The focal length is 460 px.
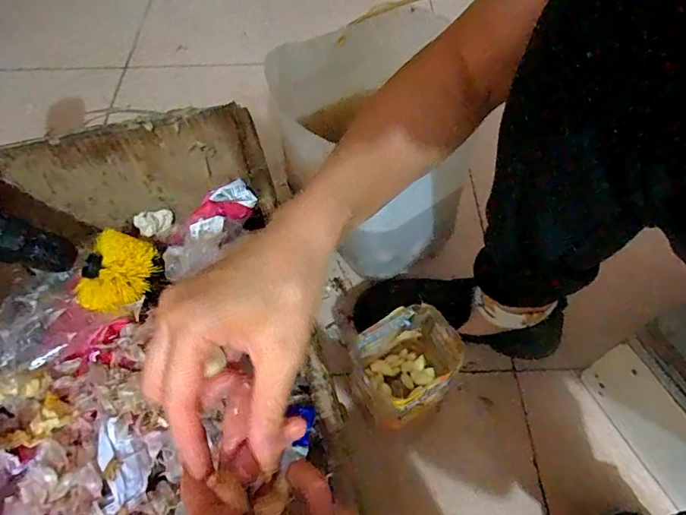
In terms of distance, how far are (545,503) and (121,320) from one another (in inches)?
18.90

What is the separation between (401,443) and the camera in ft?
1.678

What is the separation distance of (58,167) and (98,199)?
5.8 cm

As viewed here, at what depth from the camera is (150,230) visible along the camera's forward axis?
55.1cm

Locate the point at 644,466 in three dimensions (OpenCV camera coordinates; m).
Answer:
(0.316, 0.219, 0.487)

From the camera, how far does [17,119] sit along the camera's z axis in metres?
0.959

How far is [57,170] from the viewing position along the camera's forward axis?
496 mm

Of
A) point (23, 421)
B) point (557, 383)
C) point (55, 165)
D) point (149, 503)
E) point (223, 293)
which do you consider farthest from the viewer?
point (557, 383)

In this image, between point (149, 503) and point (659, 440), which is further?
point (659, 440)

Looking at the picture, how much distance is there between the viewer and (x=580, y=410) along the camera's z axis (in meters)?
0.527

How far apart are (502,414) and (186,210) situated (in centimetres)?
45.2

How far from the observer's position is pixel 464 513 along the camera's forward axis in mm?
481

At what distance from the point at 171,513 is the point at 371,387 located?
0.231 m

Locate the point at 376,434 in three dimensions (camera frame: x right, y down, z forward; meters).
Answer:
(0.037, 0.194, 0.509)

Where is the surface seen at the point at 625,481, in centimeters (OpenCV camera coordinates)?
(29.5, 23.3, 48.5)

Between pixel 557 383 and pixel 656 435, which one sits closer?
pixel 656 435

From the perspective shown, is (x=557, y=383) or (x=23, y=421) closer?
(x=23, y=421)

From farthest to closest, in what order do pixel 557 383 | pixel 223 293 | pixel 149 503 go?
pixel 557 383 → pixel 149 503 → pixel 223 293

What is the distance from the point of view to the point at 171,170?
0.532m

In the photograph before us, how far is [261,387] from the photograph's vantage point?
23.1 centimetres

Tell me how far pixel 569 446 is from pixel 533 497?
7.1 cm

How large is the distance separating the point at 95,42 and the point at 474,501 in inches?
37.57

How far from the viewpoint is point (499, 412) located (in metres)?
0.534
